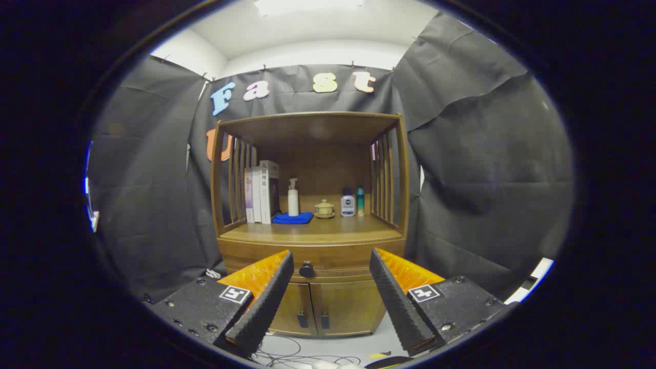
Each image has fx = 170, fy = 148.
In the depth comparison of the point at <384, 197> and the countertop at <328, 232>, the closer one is the countertop at <328, 232>.
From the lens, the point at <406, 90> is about 94 cm away.
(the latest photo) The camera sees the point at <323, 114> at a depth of 41 cm.
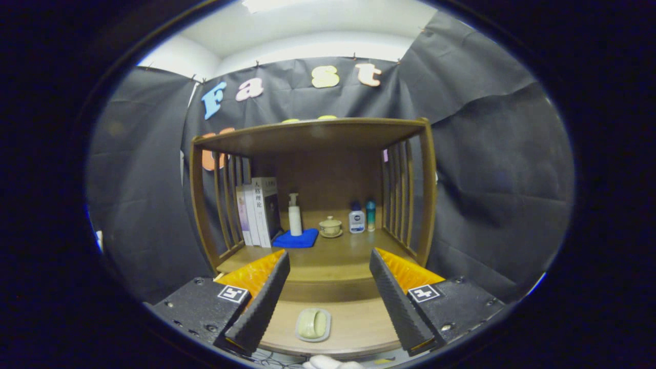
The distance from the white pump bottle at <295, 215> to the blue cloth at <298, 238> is 11 cm.
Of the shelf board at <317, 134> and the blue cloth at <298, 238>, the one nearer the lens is the shelf board.
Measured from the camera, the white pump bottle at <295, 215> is 60 cm away.
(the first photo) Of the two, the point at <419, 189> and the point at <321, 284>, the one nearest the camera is the point at <321, 284>.
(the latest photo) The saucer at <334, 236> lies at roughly 58 cm from the camera.
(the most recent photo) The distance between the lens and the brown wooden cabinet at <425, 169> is 31 cm.
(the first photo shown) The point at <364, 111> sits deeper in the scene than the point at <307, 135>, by 52 cm.
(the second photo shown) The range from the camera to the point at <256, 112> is 93 cm.
